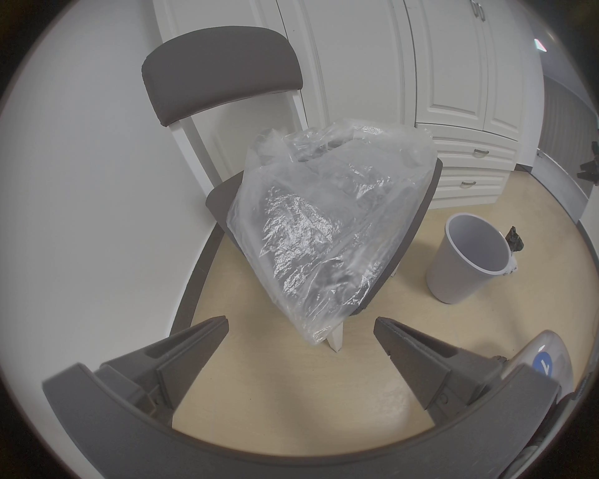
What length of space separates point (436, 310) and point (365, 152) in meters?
0.57

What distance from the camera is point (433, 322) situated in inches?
15.49

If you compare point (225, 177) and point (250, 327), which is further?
point (225, 177)

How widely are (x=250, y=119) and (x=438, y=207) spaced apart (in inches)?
39.13

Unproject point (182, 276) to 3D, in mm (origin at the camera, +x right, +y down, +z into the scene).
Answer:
(-503, 154, 597)

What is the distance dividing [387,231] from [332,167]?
0.310ft

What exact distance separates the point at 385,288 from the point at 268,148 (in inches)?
22.27

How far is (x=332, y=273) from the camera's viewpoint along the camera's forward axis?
9.5 cm

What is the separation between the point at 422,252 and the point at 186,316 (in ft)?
3.39

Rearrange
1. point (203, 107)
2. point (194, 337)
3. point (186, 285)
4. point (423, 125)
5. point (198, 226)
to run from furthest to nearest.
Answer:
point (198, 226) → point (186, 285) → point (423, 125) → point (203, 107) → point (194, 337)

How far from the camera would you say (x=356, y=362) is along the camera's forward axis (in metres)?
0.39

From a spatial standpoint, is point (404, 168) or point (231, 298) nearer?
point (404, 168)

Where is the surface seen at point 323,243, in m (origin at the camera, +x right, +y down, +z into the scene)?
(0.016, 0.002, 0.107)

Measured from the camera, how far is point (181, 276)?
1.943 ft

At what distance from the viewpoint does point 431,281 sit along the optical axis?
44.9 centimetres

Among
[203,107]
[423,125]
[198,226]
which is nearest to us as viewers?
[203,107]

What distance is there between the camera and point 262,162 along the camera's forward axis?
0.538 ft

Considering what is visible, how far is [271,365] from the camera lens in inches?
16.93

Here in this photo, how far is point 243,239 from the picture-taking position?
0.379ft

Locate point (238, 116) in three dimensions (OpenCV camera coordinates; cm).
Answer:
(-20.7, -42.4, 44.8)

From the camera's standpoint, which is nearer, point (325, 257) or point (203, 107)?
point (325, 257)

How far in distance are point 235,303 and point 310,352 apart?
353 mm

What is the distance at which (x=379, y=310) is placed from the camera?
0.48 metres
